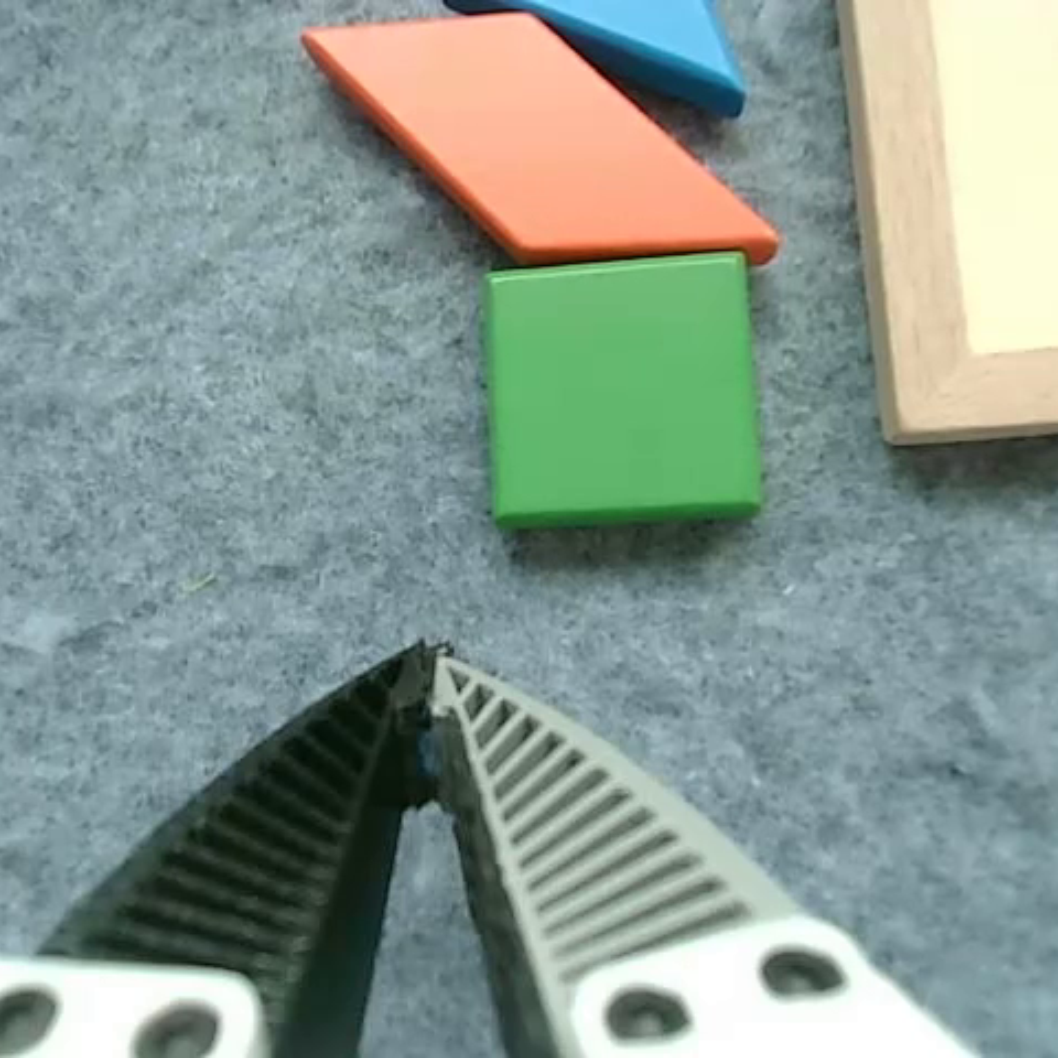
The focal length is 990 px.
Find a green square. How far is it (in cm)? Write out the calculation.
Location: (622, 384)
Endpoints: (491, 396), (755, 384)
Apparent size = sqrt((755 - 491)^2 + (396 - 384)^2) = 264 px
Real size ≈ 3.4 cm
Depth = focal length * real size / apparent size = 990 * 3.4 / 264 = 12.8 cm
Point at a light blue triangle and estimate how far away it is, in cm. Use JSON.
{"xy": [671, 45], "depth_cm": 13.5}
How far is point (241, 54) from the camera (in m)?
0.156
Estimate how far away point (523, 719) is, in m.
0.108
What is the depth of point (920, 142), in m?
0.130
